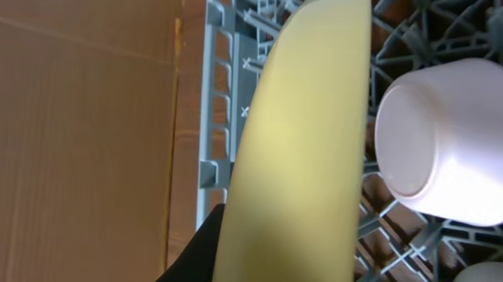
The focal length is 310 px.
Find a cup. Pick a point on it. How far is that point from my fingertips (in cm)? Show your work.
Where the fingertips would meet: pixel (246, 220), depth ≈ 9.5 cm
Cup: pixel (458, 139), depth ≈ 17.7 cm
Ahead = object depth - fingertip depth = 17.7 - 9.5 = 8.2 cm
Right of the fingertips ≈ 12.2 cm
Down from the fingertips ≈ -1.7 cm
Straight-line distance = √(ahead² + right² + down²) = √(8.2² + 12.2² + (-1.7)²) = 14.8 cm
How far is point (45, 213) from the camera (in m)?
0.393
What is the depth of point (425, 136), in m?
0.196
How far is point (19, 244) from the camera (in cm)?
37.1
